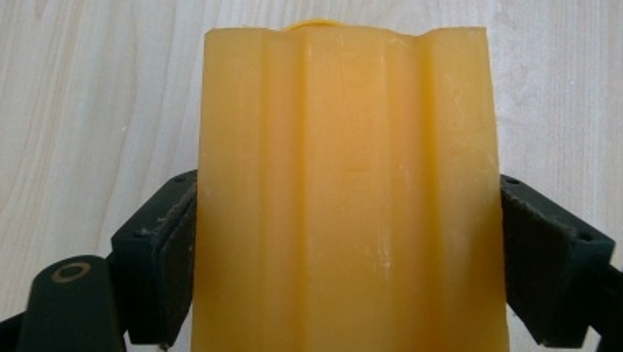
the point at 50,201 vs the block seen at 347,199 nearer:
block seen at 347,199
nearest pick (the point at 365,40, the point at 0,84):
point at 365,40
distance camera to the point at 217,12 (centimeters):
17.8
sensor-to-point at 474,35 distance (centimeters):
7.6
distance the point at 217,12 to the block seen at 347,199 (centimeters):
14.8
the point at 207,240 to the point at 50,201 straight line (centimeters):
13.8
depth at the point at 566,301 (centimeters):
6.7
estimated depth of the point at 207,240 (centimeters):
7.4
